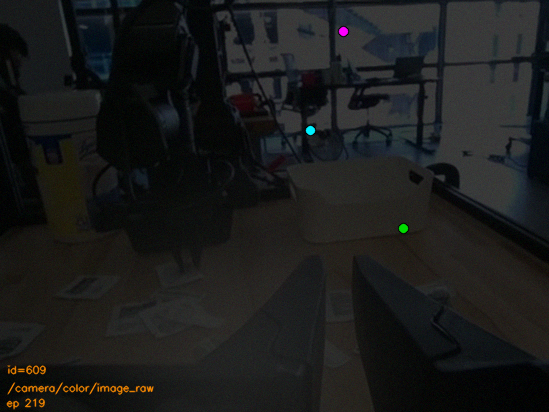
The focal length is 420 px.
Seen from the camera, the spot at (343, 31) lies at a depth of 378.4 cm.
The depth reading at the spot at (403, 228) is 57.9 cm.
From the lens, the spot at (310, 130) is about 356.5 cm away.
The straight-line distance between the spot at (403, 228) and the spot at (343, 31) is 361.4 cm.
